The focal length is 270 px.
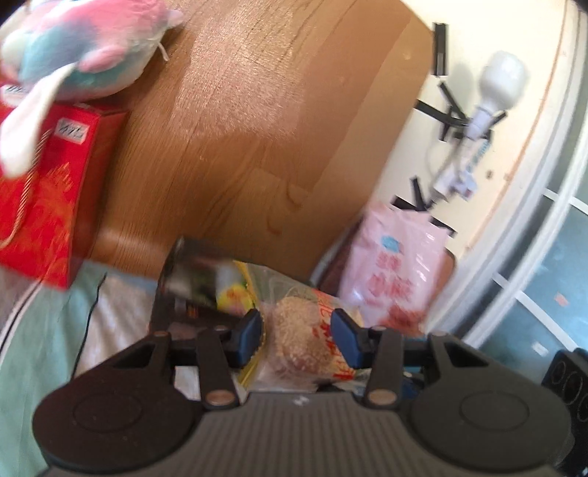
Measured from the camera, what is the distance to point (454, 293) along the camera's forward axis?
2.100 ft

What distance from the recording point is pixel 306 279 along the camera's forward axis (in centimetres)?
47.9

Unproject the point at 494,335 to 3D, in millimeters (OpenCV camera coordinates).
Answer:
(464, 199, 512)

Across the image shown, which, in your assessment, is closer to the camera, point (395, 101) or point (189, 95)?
point (189, 95)

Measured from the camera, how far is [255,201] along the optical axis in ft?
1.190

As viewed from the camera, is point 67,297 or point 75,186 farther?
point 67,297

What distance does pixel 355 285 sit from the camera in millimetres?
355

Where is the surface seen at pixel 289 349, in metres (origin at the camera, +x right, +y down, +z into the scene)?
(-0.006, 0.050, 0.135)

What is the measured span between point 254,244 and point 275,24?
0.314 meters

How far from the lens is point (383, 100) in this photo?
0.337 meters

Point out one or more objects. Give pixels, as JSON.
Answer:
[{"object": "red gift box", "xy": [47, 190]}, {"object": "pink-and-blue plush toy", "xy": [74, 55]}]

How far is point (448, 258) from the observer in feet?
1.930

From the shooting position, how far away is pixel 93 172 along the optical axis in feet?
0.679

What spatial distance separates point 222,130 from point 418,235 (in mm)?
313

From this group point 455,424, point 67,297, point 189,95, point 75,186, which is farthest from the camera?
point 189,95

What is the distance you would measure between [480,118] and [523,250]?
410 millimetres

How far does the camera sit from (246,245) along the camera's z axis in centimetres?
40.3

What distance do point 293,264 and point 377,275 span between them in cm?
15.4
